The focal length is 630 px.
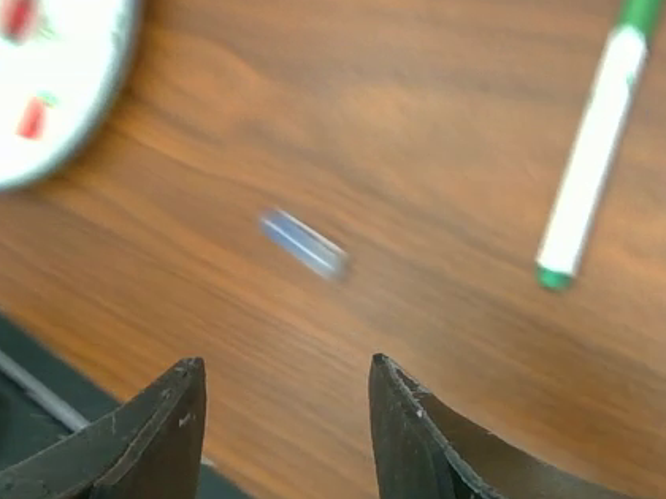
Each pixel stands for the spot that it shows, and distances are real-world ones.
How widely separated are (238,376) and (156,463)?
8.25 inches

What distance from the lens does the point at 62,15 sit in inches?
14.06

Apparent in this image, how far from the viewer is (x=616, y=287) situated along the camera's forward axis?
0.769ft

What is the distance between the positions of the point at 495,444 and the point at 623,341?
0.531 ft

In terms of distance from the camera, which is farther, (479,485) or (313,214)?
(313,214)

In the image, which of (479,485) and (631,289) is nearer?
(479,485)

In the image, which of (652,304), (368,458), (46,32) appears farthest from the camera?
(46,32)

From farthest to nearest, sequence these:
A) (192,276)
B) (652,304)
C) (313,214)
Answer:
1. (192,276)
2. (313,214)
3. (652,304)

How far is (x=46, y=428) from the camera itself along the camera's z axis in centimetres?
34.9

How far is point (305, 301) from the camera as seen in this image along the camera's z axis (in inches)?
11.30

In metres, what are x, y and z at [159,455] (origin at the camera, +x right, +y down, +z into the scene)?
(-0.027, 0.033, 0.095)

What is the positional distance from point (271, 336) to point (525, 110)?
14.7cm

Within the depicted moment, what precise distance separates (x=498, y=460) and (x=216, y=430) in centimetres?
24.0

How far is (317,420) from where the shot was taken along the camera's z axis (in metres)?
0.28

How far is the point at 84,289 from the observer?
34.6 cm

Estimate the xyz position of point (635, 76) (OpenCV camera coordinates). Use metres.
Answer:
(0.107, -0.061, 0.233)

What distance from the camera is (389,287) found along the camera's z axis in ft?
0.89

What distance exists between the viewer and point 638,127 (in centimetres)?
23.6

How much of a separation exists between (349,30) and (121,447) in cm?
24.1

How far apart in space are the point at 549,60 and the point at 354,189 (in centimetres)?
9.2

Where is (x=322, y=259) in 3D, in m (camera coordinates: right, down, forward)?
(-0.005, 0.004, 0.279)

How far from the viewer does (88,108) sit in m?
0.33

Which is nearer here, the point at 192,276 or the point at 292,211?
the point at 292,211
